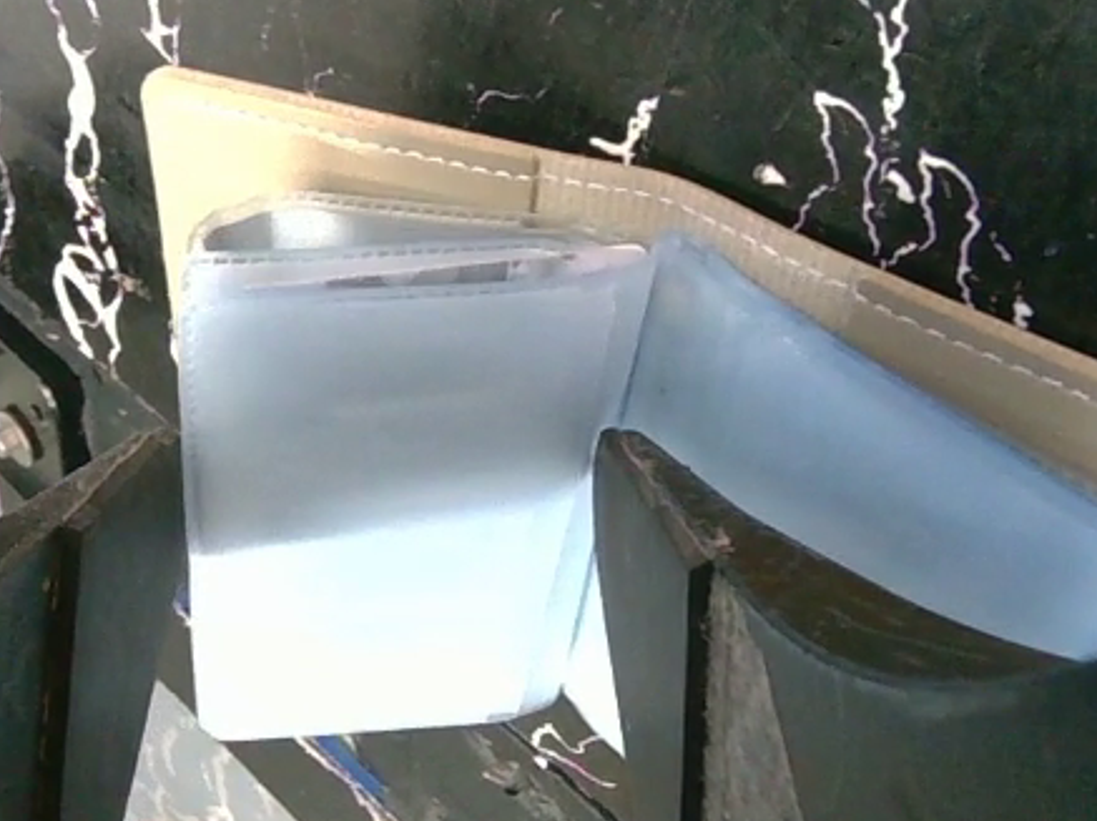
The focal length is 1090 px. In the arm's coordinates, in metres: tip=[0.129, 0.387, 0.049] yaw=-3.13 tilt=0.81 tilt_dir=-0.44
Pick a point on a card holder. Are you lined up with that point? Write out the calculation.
Card holder: at (980, 400)
Going straight down, the gripper lands at: (383, 451)
Gap right in the picture ≈ 0.063 m
Gap up in the picture ≈ 0.022 m
Picture right, in the arm's axes = (cos(yaw), sin(yaw)) = (cos(-3.13), sin(-3.13)) = (-1.000, -0.012)
Picture up, in the arm's axes = (-sin(yaw), cos(yaw)) = (0.012, -1.000)
Move = gap right × picture right + gap up × picture up = 0.063 × (-1.000, -0.012) + 0.022 × (0.012, -1.000) = (-0.063, -0.023) m
New position = tip + move = (0.129, 0.387) + (-0.063, -0.023) = (0.066, 0.364) m
Length of the move = √((-0.063)² + (-0.023)²) = 0.067 m
Lined up (within 0.02 m)? 0.067 ≥ 0.02, so no
